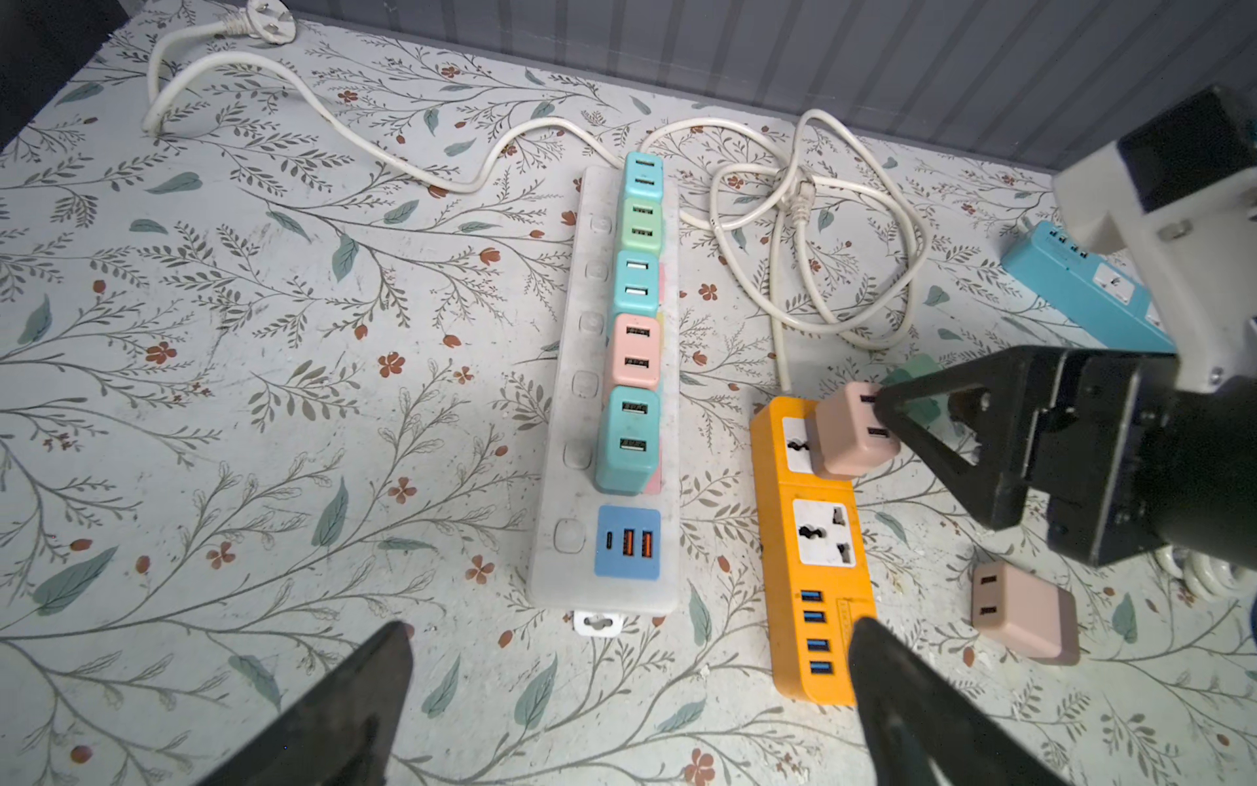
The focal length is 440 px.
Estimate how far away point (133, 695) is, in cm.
19.7
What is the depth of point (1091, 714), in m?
0.27
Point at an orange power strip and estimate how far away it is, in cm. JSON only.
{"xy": [819, 604], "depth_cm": 23.5}
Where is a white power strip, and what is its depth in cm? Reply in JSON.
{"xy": [585, 437], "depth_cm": 25.3}
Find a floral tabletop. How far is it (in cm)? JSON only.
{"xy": [203, 409], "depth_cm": 25.3}
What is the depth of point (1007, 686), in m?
0.26
